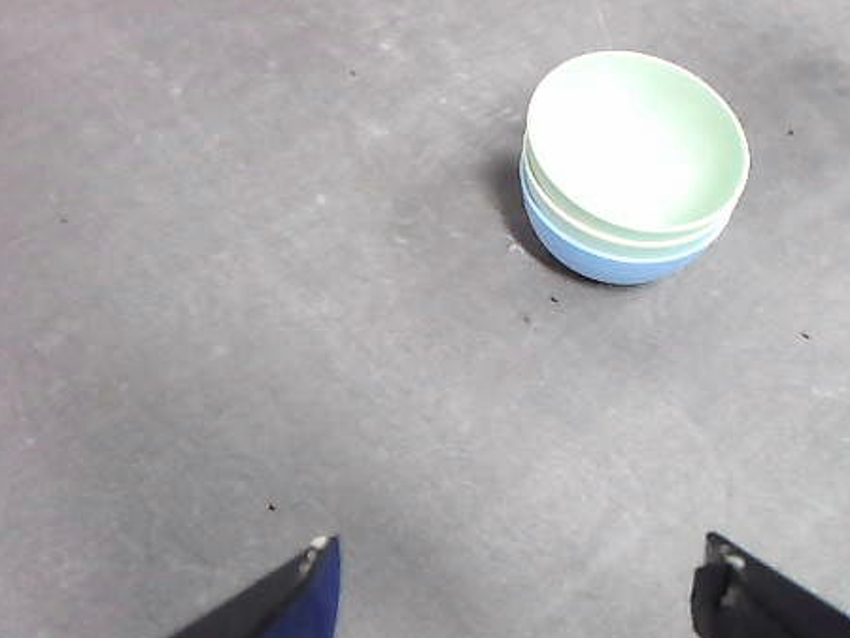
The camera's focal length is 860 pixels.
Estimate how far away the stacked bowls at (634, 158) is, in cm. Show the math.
True size ~ 15.3 cm
Endpoints: (609, 284), (654, 58)
Size in the image = sqrt((654 - 609)**2 + (284 - 58)**2) = 230 px
Depth = focal length * true size / size in the image = 860 * 15.3 / 230 = 57.2 cm
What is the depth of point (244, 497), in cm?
46.5
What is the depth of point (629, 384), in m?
0.53
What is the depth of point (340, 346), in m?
0.52
